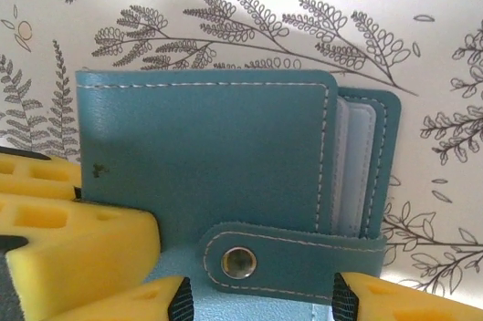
Measured from the fingertips in the gripper frame, the card holder seen at <201, 146> lies 0.016 metres to the left, 0.034 metres up and 0.017 metres forward.
